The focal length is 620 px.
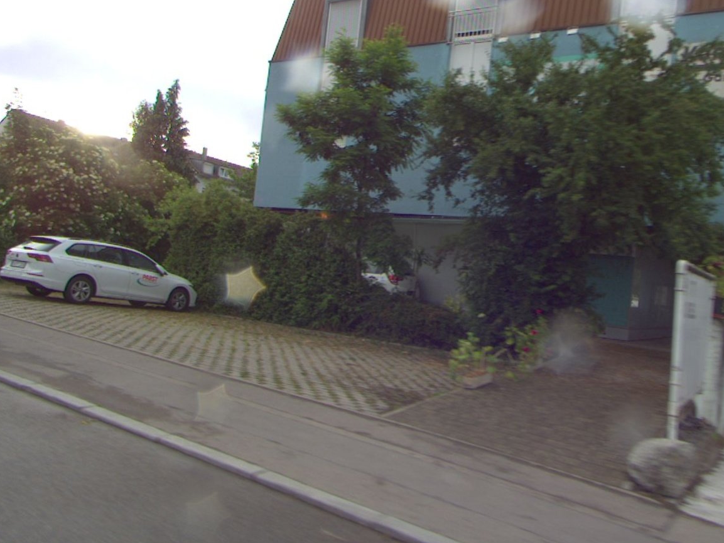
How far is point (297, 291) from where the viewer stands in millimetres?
15998

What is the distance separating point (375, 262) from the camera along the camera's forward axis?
14.1 meters

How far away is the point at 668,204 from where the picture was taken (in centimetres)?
947

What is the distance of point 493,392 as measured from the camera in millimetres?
7714

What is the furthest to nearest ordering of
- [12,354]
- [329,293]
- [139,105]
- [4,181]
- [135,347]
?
[139,105] > [4,181] > [329,293] > [135,347] > [12,354]

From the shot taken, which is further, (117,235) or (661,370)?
(117,235)

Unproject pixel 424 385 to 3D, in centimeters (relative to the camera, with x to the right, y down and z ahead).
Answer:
(92, 157, 886)

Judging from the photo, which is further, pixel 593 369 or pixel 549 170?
pixel 593 369

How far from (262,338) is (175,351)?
3183 mm

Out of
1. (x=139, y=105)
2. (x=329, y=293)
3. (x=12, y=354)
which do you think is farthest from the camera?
(x=139, y=105)

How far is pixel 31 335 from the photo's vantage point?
936 cm

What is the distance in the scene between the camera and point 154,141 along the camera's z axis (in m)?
43.3

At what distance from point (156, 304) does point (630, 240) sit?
1225 centimetres

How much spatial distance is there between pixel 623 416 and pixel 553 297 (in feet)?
17.6

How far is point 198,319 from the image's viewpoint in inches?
593

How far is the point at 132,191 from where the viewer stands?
2277 centimetres

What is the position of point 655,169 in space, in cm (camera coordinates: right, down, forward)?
(519, -173, 1048)

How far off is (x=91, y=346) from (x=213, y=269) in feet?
29.5

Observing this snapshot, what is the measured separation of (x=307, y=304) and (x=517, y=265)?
589 centimetres

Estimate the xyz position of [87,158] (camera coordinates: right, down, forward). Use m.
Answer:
(-8.79, -3.52, 21.19)

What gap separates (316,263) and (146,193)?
9517 mm

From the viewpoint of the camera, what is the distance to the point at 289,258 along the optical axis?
54.2 feet

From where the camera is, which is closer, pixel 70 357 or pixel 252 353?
pixel 70 357
